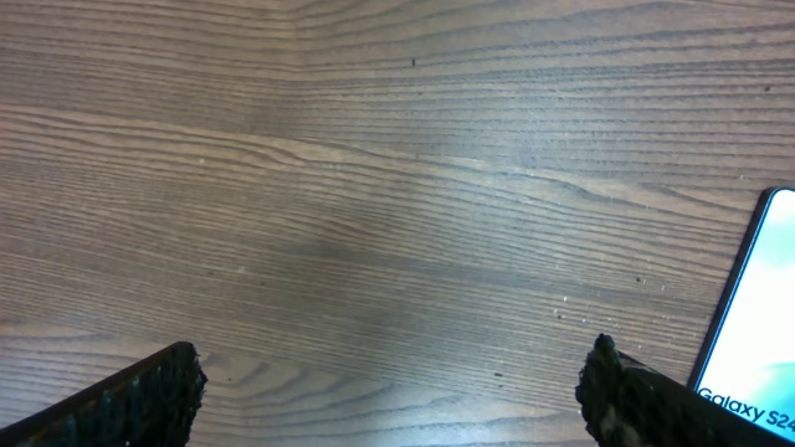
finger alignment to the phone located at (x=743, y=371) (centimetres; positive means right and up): [22.8, -13.1]
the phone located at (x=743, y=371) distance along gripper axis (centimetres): 12.3
